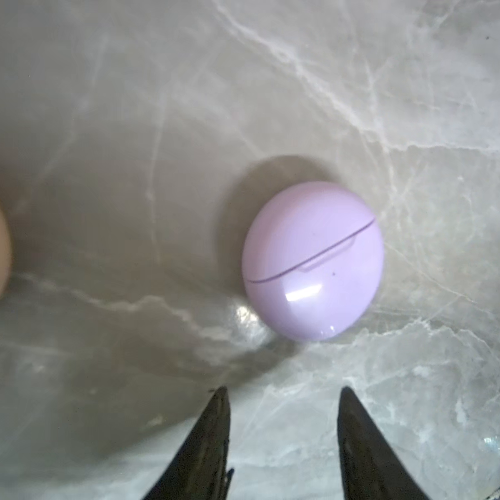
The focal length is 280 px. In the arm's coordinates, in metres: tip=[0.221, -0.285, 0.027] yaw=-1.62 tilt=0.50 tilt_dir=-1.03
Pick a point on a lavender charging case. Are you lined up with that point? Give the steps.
Lavender charging case: pixel (312, 260)
Going straight down, the gripper lands at: (265, 377)
Offset right in the image ≈ 0.007 m
Offset up in the image ≈ 0.048 m
Image right, in the arm's axes = (cos(yaw), sin(yaw)) = (cos(-1.62), sin(-1.62)) = (-0.049, -0.999)
Image up, in the arm's axes = (-sin(yaw), cos(yaw)) = (0.999, -0.049)
Move = offset right × image right + offset up × image up = 0.007 × (-0.049, -0.999) + 0.048 × (0.999, -0.049) = (0.048, -0.009) m
New position = tip + move = (0.221, -0.285) + (0.048, -0.009) = (0.269, -0.294) m
Length of the move = √(0.048² + (-0.009)²) = 0.049 m
Lined up (within 0.02 m)? 0.049 ≥ 0.02, so no
